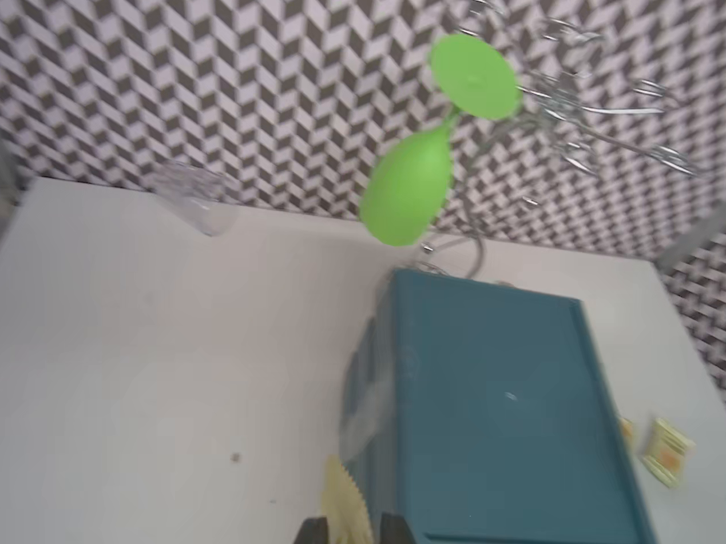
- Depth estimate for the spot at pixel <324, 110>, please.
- Around 57.0cm.
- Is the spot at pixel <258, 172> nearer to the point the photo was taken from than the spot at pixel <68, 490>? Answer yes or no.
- No.
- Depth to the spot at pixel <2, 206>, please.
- Around 55.4cm.
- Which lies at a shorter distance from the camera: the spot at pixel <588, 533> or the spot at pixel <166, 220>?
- The spot at pixel <588, 533>.
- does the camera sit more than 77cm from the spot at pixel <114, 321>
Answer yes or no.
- No.
